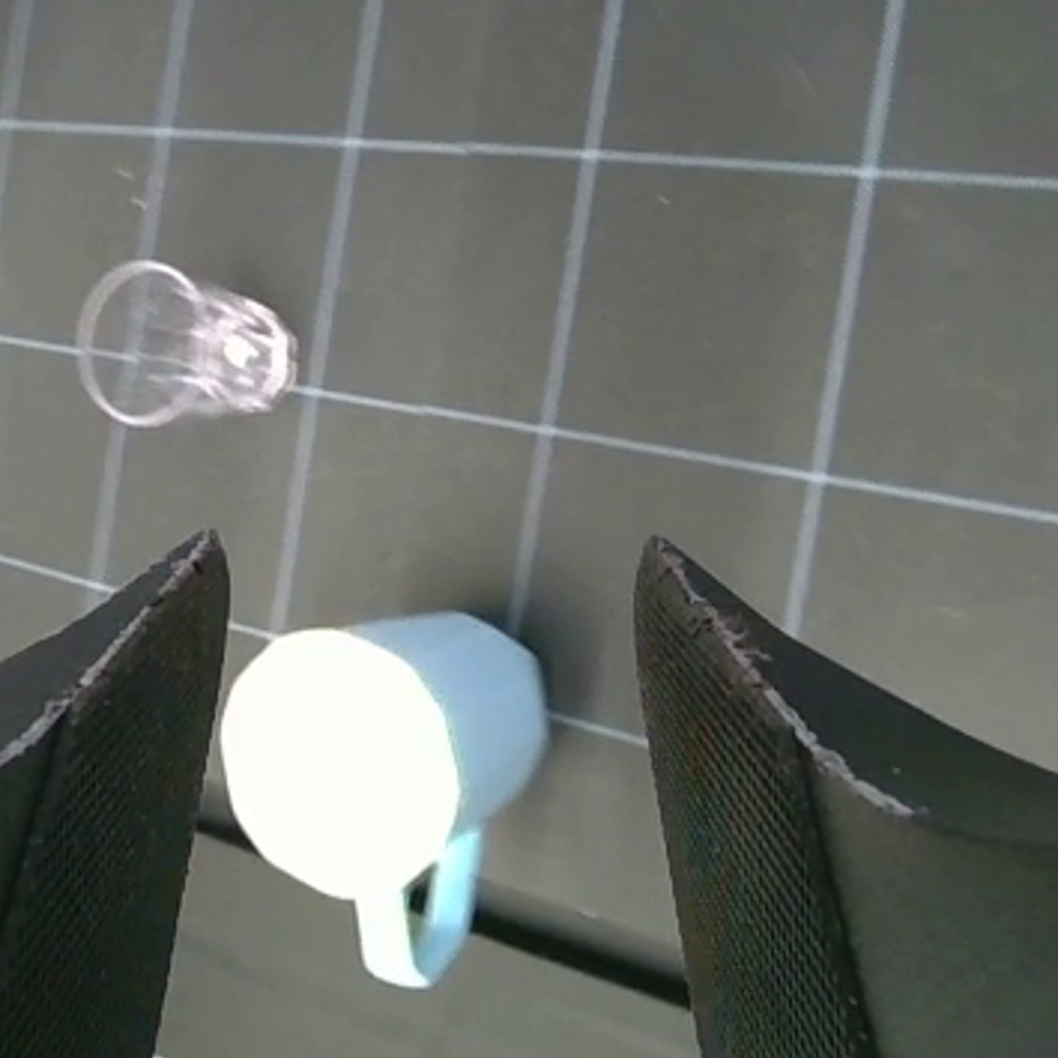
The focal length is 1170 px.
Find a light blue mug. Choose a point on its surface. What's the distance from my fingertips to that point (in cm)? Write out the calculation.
Where the fingertips would meet: pixel (427, 555), depth ≈ 14.9 cm
Light blue mug: pixel (375, 742), depth ≈ 35.8 cm
Ahead = object depth - fingertip depth = 35.8 - 14.9 = 20.9 cm
Right of the fingertips ≈ -2.0 cm
Down from the fingertips ≈ 8.3 cm
Total distance = sqrt(ahead^2 + right^2 + down^2) = sqrt(20.9^2 + (-2.0)^2 + 8.3^2) = 22.6 cm
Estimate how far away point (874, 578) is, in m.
0.403
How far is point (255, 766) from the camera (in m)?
0.378
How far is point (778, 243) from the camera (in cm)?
42.2
